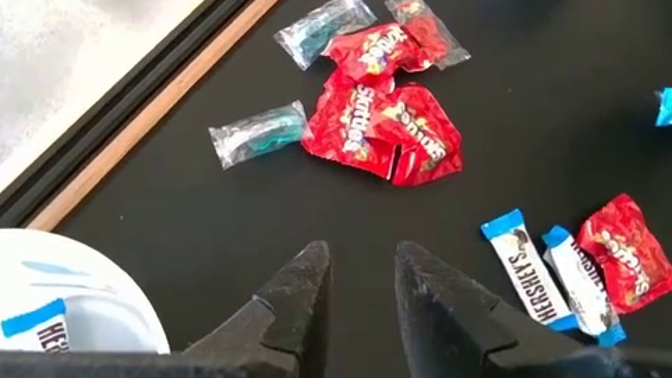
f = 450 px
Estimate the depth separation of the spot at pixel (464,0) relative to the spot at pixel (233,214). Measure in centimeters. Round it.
8 cm

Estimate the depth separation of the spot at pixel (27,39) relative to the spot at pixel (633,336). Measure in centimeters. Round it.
90 cm

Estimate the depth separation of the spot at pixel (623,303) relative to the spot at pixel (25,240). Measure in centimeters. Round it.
14 cm

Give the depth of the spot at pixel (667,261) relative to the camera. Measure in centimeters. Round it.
36 cm

